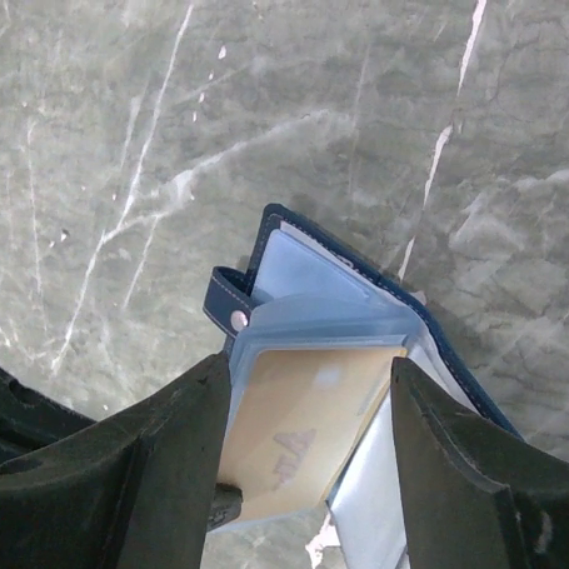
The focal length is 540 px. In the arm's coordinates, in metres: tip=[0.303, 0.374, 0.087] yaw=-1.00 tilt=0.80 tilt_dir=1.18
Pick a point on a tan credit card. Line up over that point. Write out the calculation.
Tan credit card: pixel (317, 388)
Spot straight below the gripper: (345, 344)
Gap right in the image ≈ -0.011 m
Gap up in the image ≈ -0.017 m
Image right, in the arm's axes = (cos(yaw), sin(yaw)) = (cos(-1.00), sin(-1.00)) = (0.540, -0.841)
Image up, in the arm's axes = (-sin(yaw), cos(yaw)) = (0.841, 0.540)
Move = gap right × image right + gap up × image up = -0.011 × (0.540, -0.841) + (-0.017) × (0.841, 0.540) = (-0.020, 0.000) m
Goal = tip + move = (0.303, 0.374) + (-0.020, 0.000) = (0.283, 0.374) m
Distance to move = √((-0.020)² + 0.000²) = 0.02000 m
Lined up before the move (within 0.02 m)? 0.02000 ≥ 0.02, so no
